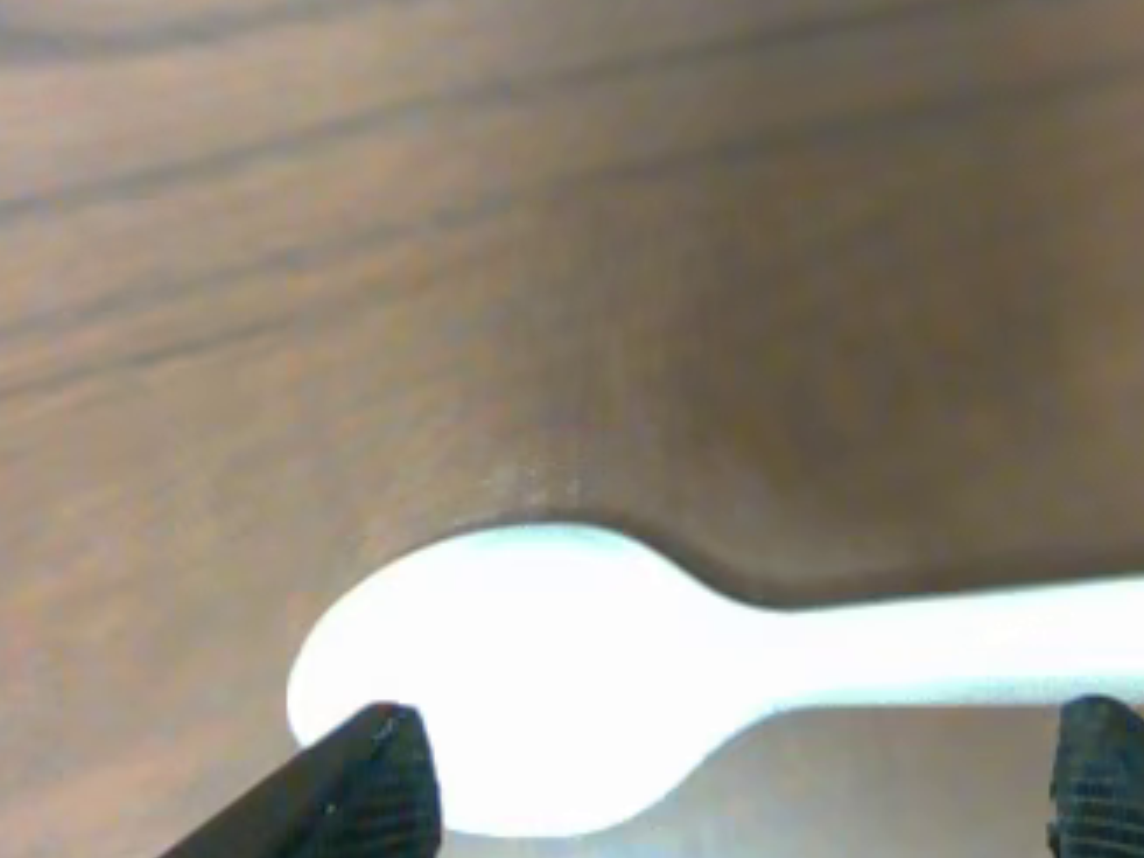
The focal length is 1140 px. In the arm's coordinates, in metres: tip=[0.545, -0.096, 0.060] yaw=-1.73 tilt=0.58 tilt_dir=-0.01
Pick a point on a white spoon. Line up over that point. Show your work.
White spoon: pixel (582, 667)
Spot straight below the gripper: (769, 694)
Error right in the picture: about -0.027 m
Error up in the picture: about 0.004 m
Picture right, in the arm's axes = (cos(yaw), sin(yaw)) = (cos(-1.73), sin(-1.73)) = (-0.159, -0.987)
Picture up, in the arm's axes = (-sin(yaw), cos(yaw)) = (0.987, -0.159)
Move = error right * picture right + error up * picture up = -0.027 * (-0.159, -0.987) + 0.004 * (0.987, -0.159) = (0.008, 0.026) m
New position = tip + move = (0.545, -0.096) + (0.008, 0.026) = (0.553, -0.070) m
Length of the move = sqrt(0.008^2 + 0.026^2) = 0.027 m
Lined up before moving (within 0.02 m)? 0.027 >= 0.02, so no
